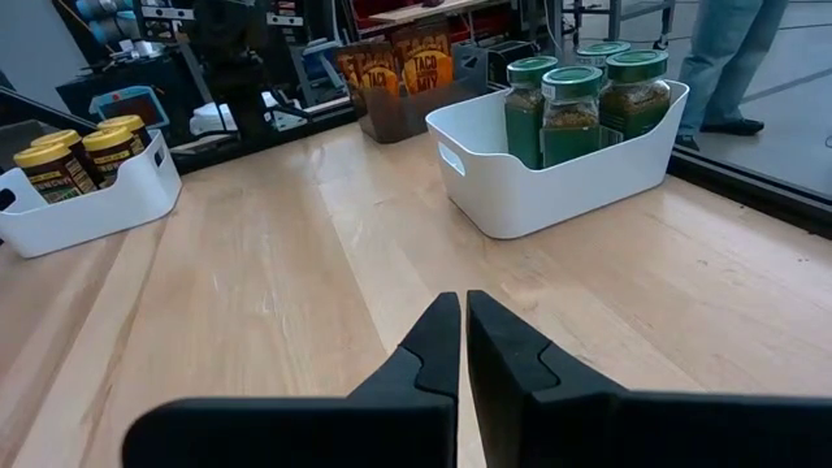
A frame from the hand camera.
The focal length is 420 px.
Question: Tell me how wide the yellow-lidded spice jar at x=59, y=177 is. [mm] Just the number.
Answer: 53

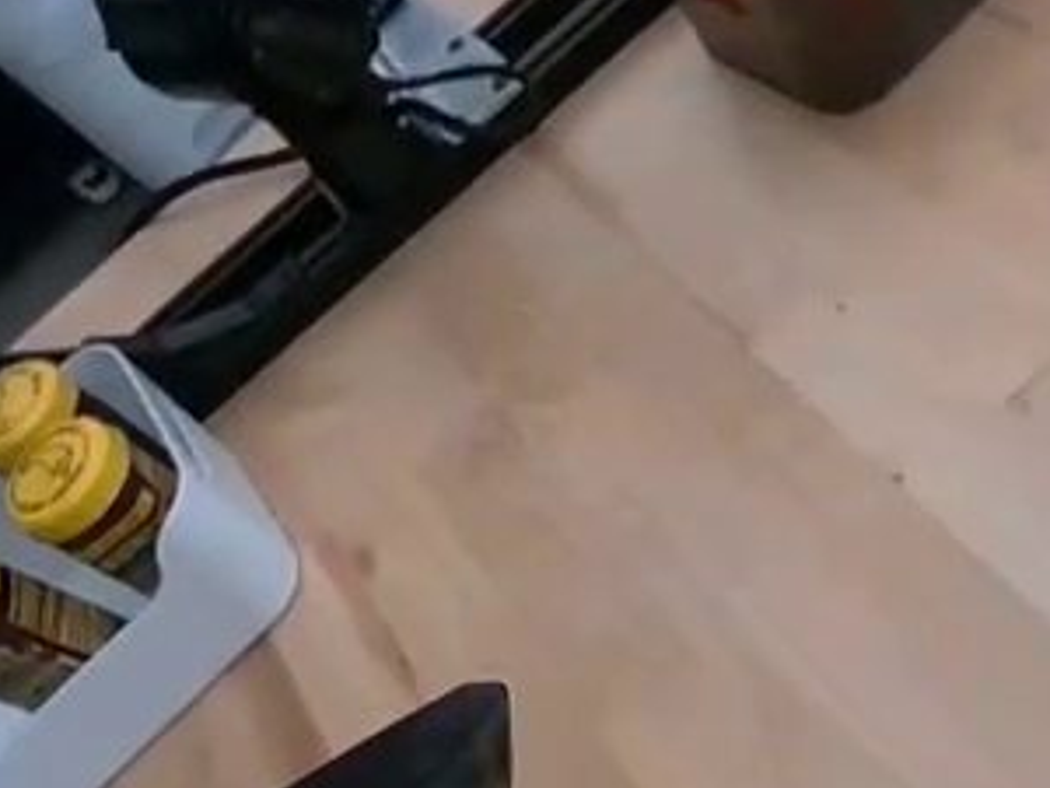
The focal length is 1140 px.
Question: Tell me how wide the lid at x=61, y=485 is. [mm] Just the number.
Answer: 51

